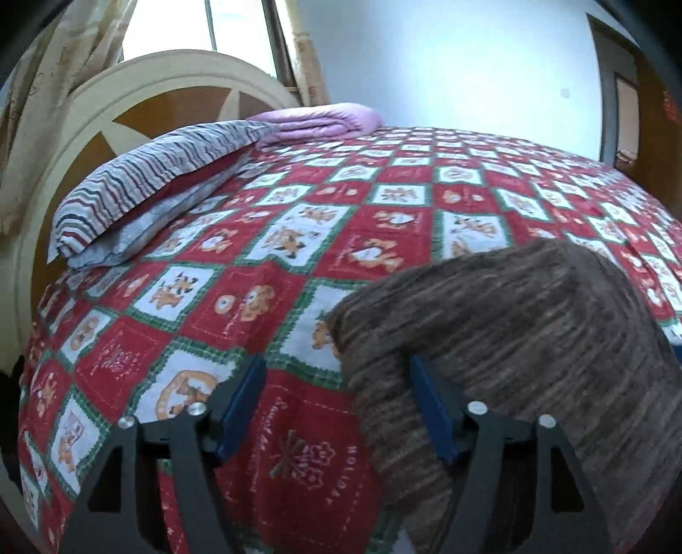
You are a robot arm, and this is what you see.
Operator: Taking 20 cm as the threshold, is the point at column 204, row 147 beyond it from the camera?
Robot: yes
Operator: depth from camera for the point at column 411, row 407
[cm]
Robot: approximately 8.9 cm
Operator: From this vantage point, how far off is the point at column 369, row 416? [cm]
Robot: approximately 9.5 cm
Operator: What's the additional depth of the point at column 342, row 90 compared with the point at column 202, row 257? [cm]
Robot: approximately 132.1 cm
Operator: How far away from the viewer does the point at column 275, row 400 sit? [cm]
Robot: approximately 12.9 cm
